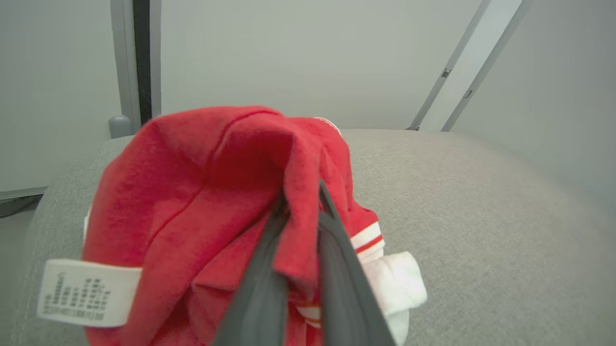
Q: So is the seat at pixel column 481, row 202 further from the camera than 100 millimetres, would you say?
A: yes
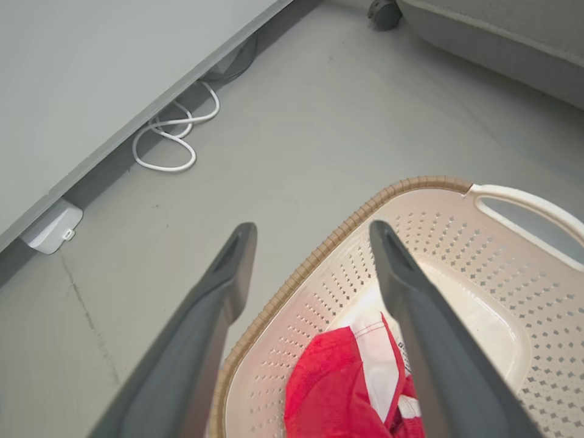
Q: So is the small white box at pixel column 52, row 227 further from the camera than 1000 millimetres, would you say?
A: no
